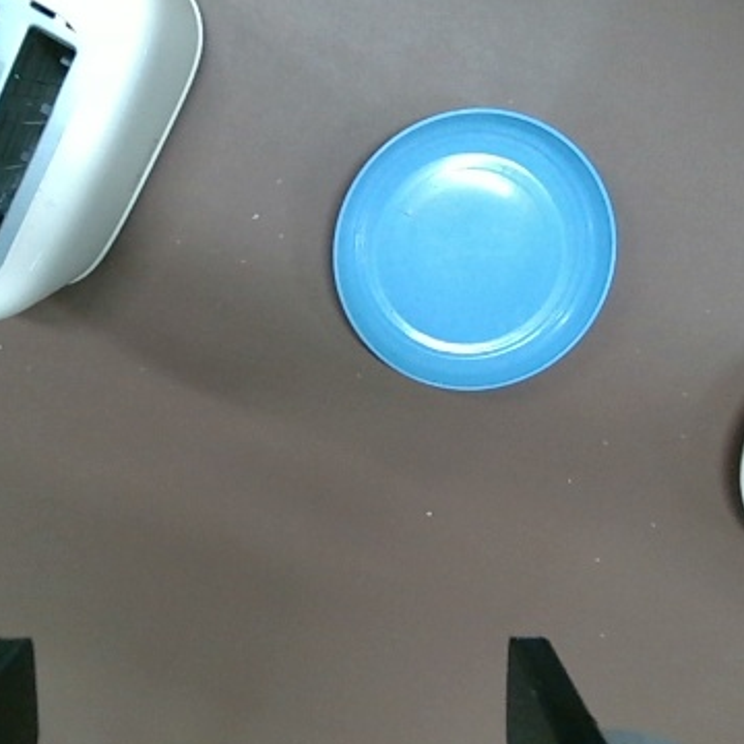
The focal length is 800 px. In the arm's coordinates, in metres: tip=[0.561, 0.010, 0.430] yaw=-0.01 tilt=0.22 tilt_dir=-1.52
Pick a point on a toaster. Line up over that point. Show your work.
Toaster: pixel (85, 69)
Going straight down, the gripper lands at: (302, 256)
Offset right in the image ≈ -0.100 m
Offset up in the image ≈ 0.125 m
Image right, in the arm's axes = (cos(yaw), sin(yaw)) = (cos(-0.01), sin(-0.01)) = (1.000, -0.010)
Image up, in the arm's axes = (-sin(yaw), cos(yaw)) = (0.010, 1.000)
Move = offset right · image right + offset up · image up = -0.100 · (1.000, -0.010) + 0.125 · (0.010, 1.000) = (-0.099, 0.126) m
Target = tip + move = (0.561, 0.010) + (-0.099, 0.126) = (0.462, 0.136) m
Length of the move = √((-0.099)² + 0.126²) = 0.160 m
Lined up before the move (within 0.02 m)? 0.160 ≥ 0.02, so no
